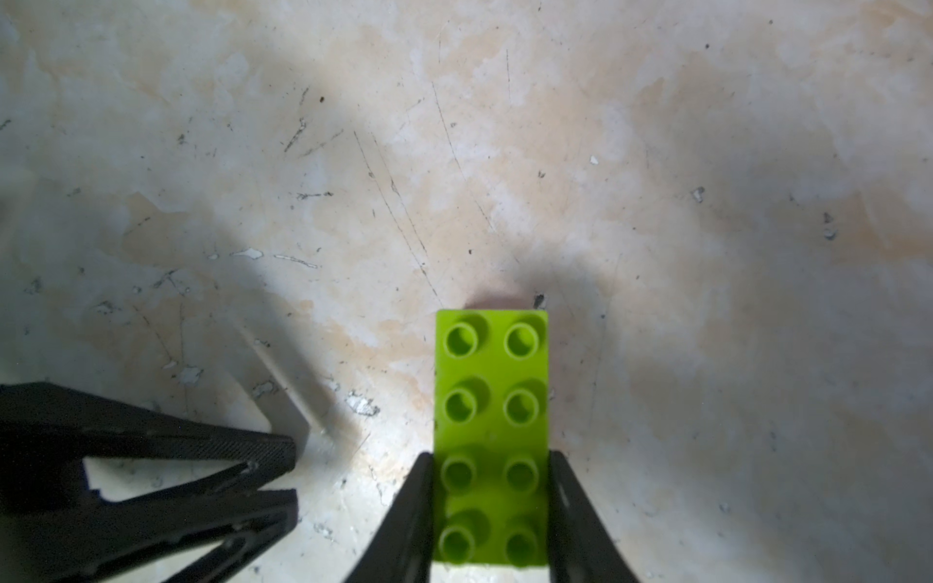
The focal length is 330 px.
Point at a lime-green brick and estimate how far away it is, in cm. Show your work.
Pixel: (490, 349)
Opposite edges: (434, 438), (547, 438)
Size in pixels = 547 - 434 = 113 px
Physical size ≈ 2.8 cm
Distance from the camera = focal length · physical size / size in pixels = 330 · 2.8 / 113 = 8.2 cm
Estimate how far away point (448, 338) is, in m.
0.08
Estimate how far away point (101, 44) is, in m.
0.15
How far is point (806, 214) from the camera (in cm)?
12.8
